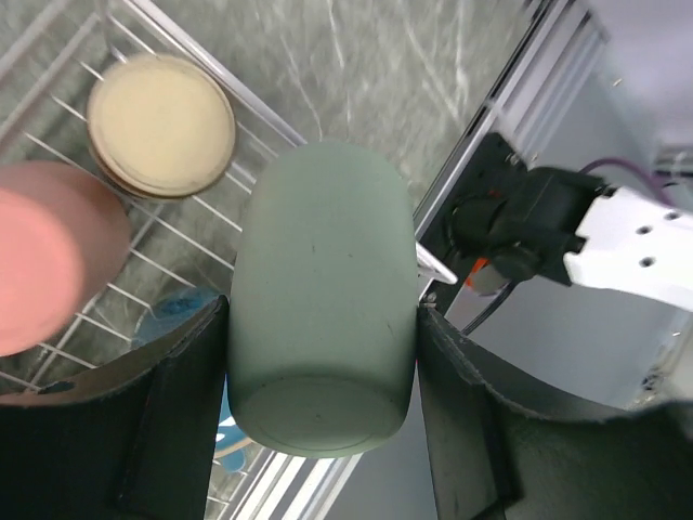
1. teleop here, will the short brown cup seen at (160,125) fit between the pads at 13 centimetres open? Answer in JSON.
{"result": true}
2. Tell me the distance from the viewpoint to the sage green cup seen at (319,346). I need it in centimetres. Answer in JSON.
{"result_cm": 11.1}
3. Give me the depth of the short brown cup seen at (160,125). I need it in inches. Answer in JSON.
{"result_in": 7.7}
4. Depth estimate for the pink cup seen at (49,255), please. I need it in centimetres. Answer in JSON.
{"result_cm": 14.7}
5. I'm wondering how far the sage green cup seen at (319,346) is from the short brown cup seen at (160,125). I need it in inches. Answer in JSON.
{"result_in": 5.6}
